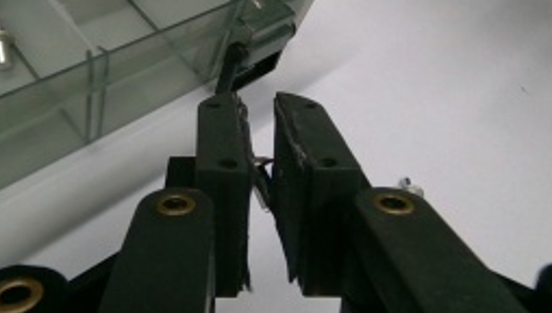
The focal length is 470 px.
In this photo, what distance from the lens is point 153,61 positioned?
0.417 ft

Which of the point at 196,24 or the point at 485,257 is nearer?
the point at 196,24

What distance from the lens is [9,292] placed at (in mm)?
58

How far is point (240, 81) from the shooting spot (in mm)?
167

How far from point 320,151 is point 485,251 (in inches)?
4.68

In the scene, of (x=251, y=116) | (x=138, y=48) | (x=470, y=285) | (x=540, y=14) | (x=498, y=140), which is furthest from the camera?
(x=540, y=14)

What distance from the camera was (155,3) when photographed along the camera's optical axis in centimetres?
16.6

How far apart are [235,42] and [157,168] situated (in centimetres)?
4.7

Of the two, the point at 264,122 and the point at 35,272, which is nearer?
the point at 35,272

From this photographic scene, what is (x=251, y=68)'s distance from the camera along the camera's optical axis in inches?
6.32

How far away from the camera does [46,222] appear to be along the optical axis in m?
0.13

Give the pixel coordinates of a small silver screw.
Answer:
[261, 170]

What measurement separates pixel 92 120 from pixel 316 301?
8.5 cm

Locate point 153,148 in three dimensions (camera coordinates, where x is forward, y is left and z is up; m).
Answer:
(0.150, 0.040, 0.003)

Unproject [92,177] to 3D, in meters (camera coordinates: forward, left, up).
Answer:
(0.138, 0.056, -0.006)

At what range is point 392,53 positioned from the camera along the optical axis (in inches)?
8.56

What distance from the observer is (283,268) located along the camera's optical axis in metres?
0.15

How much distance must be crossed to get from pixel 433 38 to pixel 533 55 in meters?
0.06
